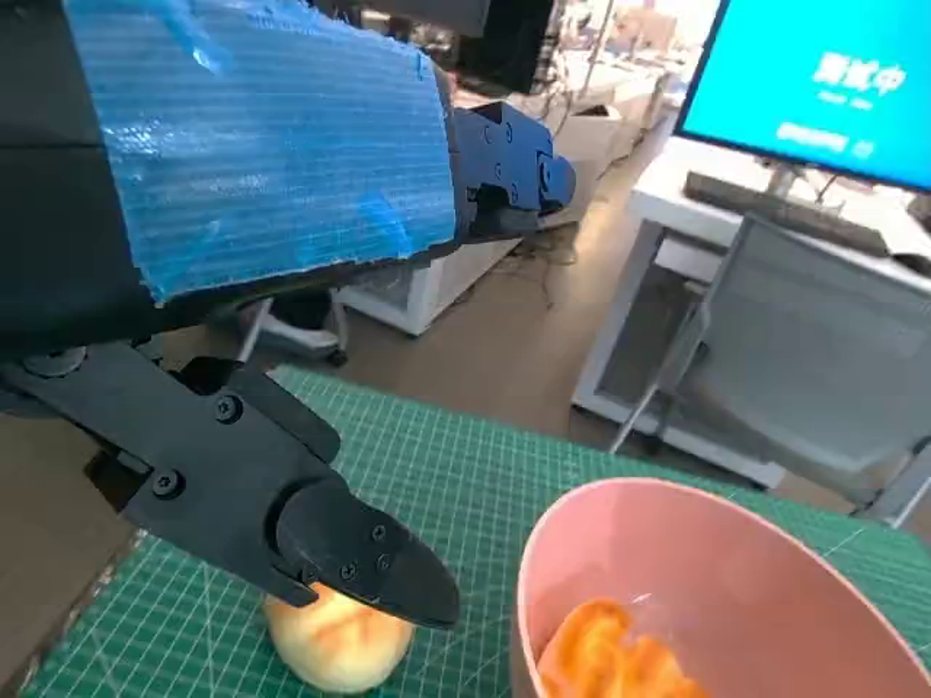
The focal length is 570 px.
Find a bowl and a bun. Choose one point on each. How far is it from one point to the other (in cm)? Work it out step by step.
Bowl: pixel (728, 569), depth ~ 31.0 cm
Bun: pixel (336, 646), depth ~ 26.2 cm
Difference in the image plane ~ 20.4 cm
Depth difference = 31.0 - 26.2 = 4.8 cm
Straight-line distance = sqrt(difference in the image plane**2 + depth difference**2) = sqrt(20.4**2 + 4.8**2) = 21.0 cm
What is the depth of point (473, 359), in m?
1.651
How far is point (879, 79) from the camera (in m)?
0.881
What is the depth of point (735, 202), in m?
0.964
